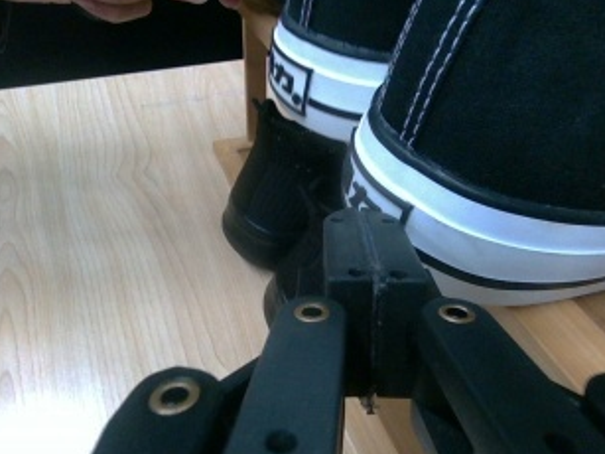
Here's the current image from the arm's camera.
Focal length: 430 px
How far does the surface at x=48, y=316 lie from the point of view of this shot? Tell me briefly.

The depth of the surface at x=48, y=316 is 31.0 cm.

Of the surface at x=162, y=299 and the surface at x=148, y=115, is the latter farther from the camera? Yes or no?

yes

Give me the direct distance from the surface at x=12, y=235 to the surface at x=48, y=316. Tell me briefly.

distance from the surface at x=12, y=235 to the surface at x=48, y=316 is roughly 9.2 cm

